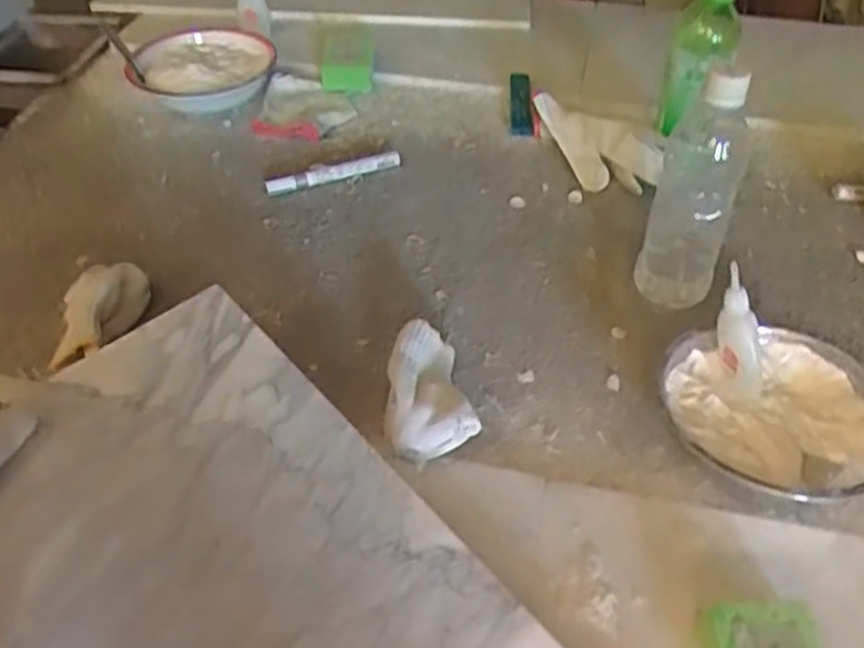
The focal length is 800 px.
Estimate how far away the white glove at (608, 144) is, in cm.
81.6
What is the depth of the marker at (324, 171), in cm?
81.7
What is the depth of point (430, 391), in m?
0.557
